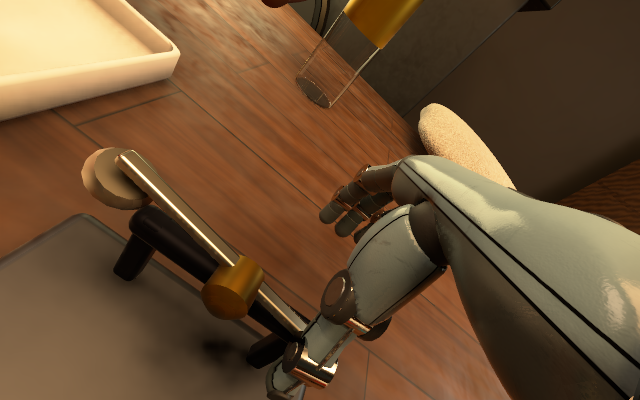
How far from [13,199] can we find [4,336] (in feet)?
0.297

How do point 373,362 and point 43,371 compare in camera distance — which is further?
point 373,362

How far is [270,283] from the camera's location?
9.84 inches

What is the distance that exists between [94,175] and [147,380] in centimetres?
10.1

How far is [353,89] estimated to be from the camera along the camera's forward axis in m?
0.820

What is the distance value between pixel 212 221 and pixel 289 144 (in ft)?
0.638

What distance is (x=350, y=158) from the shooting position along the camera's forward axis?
0.520m

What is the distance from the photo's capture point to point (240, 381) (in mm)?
165

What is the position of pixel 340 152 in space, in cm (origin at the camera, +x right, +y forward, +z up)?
(3.6, 50.7, 8.3)

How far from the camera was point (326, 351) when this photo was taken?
0.122 m

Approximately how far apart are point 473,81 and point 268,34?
1.567 meters

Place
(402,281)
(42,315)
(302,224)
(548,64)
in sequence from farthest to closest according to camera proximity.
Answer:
(548,64) > (302,224) > (42,315) > (402,281)

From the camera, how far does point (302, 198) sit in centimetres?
35.4

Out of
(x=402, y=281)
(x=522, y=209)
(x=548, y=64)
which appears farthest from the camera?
(x=548, y=64)

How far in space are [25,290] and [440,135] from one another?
0.808m

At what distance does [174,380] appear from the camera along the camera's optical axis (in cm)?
14.6

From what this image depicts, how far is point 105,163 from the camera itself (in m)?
0.113

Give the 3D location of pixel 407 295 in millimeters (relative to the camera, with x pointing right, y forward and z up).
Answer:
(32, 107, -35)

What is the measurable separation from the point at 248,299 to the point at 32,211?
15.3cm

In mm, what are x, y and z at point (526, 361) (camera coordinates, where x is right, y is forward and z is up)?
(39, 54, -30)

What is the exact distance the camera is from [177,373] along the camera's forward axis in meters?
0.148

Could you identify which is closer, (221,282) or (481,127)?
(221,282)

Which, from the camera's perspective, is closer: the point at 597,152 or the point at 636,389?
the point at 636,389
